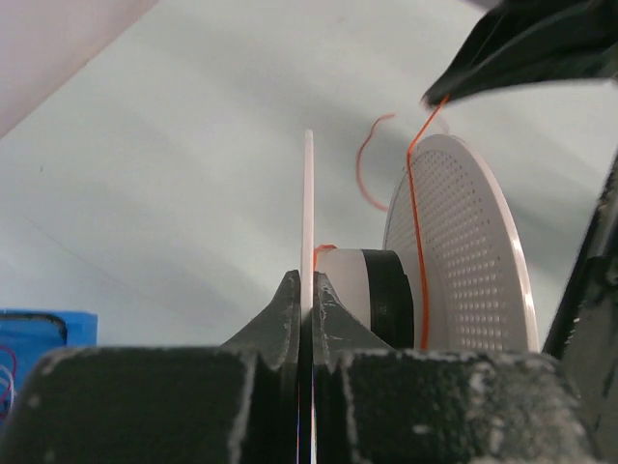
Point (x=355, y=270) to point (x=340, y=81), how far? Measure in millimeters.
448 mm.
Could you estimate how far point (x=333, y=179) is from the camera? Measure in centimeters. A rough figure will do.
50 cm.
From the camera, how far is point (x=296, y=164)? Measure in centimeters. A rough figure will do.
50 cm.
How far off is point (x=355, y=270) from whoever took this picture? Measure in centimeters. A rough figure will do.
18 cm.
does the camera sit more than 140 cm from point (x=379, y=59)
No.
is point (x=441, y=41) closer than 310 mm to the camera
No.
